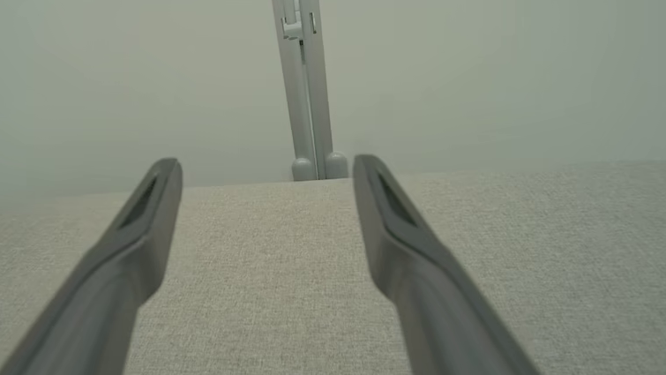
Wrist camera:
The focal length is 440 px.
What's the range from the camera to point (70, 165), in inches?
The depth is 29 inches.
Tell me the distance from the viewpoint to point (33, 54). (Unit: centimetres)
62 centimetres or so.
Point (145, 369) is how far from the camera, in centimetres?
Estimated at 27 centimetres.
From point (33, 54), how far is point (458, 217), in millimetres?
That's roughly 679 millimetres.
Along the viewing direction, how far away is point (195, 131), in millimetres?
Somewhere near 693 millimetres.
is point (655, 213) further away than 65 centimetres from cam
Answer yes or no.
no
